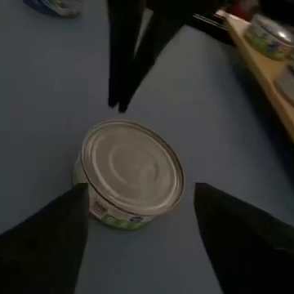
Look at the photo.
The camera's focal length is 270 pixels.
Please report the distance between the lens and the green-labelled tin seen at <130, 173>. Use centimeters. 17.9cm
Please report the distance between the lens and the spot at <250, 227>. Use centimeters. 7.1cm
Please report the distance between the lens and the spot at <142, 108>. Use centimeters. 30.4cm
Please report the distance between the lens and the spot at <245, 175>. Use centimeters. 31.4cm
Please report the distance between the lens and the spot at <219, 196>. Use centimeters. 9.2cm
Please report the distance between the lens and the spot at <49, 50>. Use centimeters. 29.1cm
